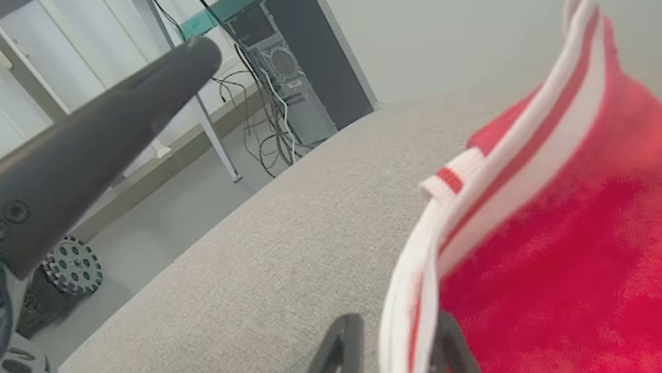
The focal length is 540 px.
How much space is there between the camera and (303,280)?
0.352 m

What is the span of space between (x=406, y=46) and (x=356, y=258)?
2.097ft

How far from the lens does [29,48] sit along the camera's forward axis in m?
2.422

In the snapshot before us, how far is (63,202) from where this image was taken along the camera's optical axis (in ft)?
0.454

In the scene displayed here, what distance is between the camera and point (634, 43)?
24.46 inches

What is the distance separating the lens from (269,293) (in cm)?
36.9

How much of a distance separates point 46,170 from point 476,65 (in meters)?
0.762

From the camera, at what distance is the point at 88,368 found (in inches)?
17.53

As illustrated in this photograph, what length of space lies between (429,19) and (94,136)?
757 mm

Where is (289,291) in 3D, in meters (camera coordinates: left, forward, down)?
(0.027, 0.352, 0.069)

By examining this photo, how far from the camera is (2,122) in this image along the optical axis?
2447mm

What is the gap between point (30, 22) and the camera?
95.08 inches

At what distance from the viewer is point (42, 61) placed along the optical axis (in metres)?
2.439

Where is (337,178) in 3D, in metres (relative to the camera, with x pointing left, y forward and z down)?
(-0.006, 0.505, -0.007)

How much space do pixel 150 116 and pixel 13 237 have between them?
4.4 centimetres

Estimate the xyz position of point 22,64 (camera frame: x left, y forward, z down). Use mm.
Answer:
(1250, 2425, -483)
